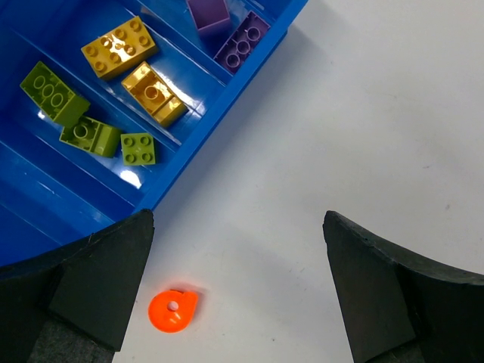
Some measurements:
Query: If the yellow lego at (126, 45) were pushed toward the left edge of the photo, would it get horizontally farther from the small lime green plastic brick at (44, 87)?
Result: no
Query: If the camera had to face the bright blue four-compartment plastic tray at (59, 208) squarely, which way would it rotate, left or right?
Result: left
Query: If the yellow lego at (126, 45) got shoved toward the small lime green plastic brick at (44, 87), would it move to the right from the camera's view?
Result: no
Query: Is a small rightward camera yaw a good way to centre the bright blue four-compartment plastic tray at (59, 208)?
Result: no
